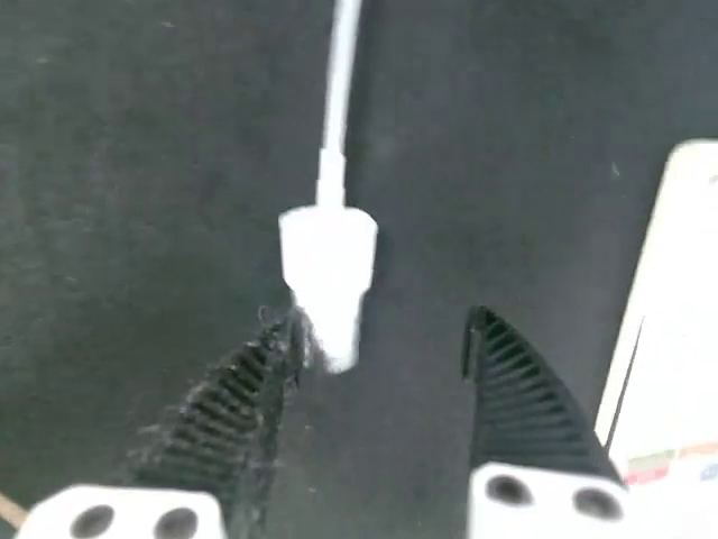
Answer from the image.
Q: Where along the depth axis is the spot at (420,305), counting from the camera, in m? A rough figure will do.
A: Roughly 0.16 metres
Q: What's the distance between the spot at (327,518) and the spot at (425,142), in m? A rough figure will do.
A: Roughly 0.13 metres
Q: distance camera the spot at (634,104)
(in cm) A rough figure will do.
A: Roughly 15 centimetres
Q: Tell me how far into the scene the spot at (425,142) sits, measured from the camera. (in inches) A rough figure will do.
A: Roughly 6 inches
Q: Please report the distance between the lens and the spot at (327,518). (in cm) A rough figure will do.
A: Roughly 18 centimetres
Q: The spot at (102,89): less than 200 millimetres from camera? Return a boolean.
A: True
